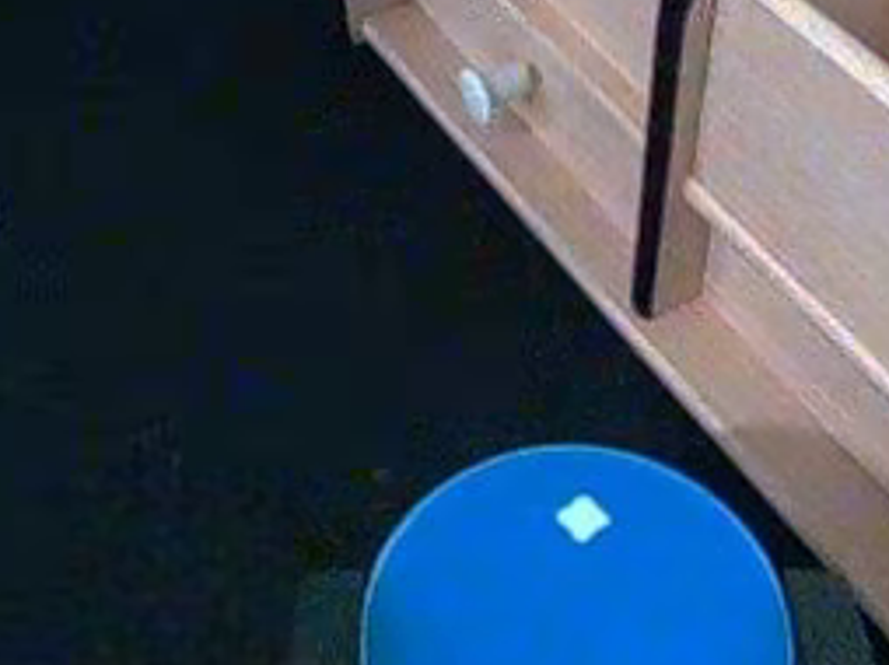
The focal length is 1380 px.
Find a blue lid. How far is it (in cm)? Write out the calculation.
Position in the image: (575, 624)
Edge pixels: (365, 652), (792, 652)
Size in pixels = 792 − 365 = 427 px
Real size ≈ 4.7 cm
Depth = focal length × real size ÷ size in pixels = 1380 × 4.7 ÷ 427 = 15.2 cm
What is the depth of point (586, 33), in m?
0.258
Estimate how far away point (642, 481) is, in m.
0.162
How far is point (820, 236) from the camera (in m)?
0.212
